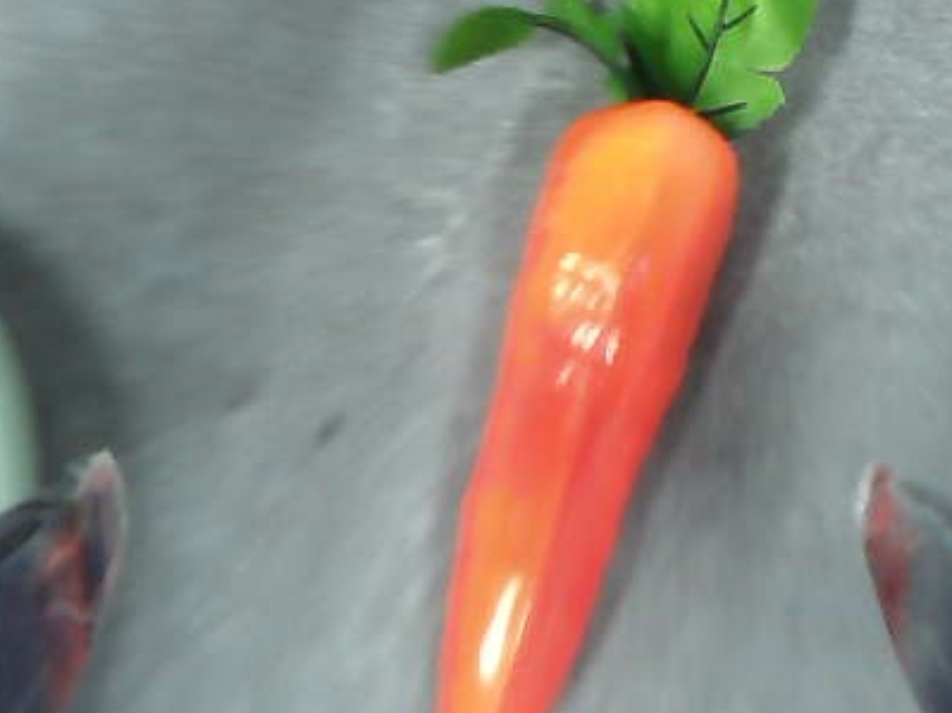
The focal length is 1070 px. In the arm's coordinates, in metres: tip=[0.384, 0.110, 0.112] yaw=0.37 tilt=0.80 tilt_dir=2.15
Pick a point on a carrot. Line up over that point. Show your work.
Carrot: pixel (631, 230)
Going straight down, the gripper lands at: (580, 583)
Offset right in the picture ≈ 0.014 m
Offset up in the picture ≈ 0.063 m
Picture right, in the arm's axes = (cos(yaw), sin(yaw)) = (cos(0.37), sin(0.37)) = (0.932, 0.362)
Picture up, in the arm's axes = (-sin(yaw), cos(yaw)) = (-0.362, 0.932)
Move = offset right * picture right + offset up * picture up = 0.014 * (0.932, 0.362) + 0.063 * (-0.362, 0.932) = (-0.010, 0.064) m
Target = tip + move = (0.384, 0.110) + (-0.010, 0.064) = (0.374, 0.174) m
Distance to move = sqrt((-0.010)^2 + 0.064^2) = 0.065 m
Lined up to begin with (within 0.02 m)? 0.065 >= 0.02, so no
